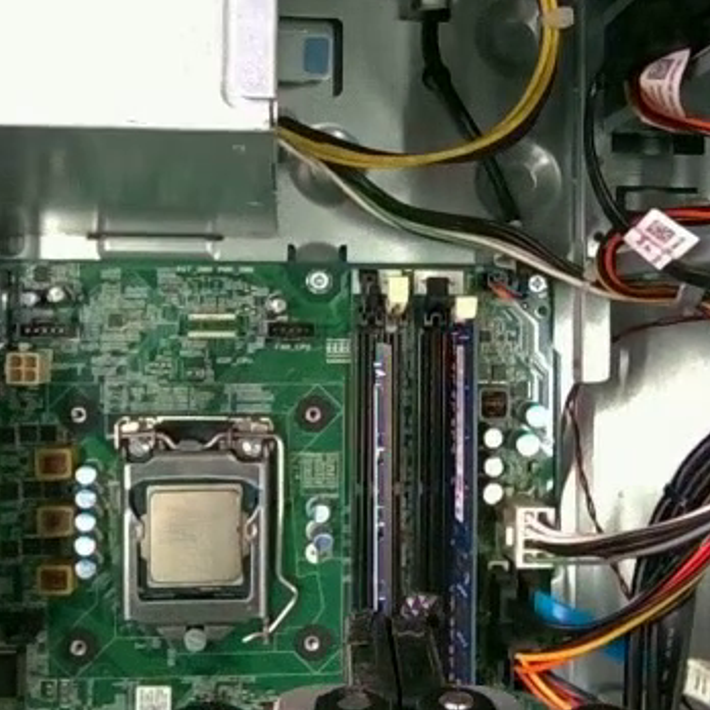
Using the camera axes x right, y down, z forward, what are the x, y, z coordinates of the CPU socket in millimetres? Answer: (-43, 46, 256)
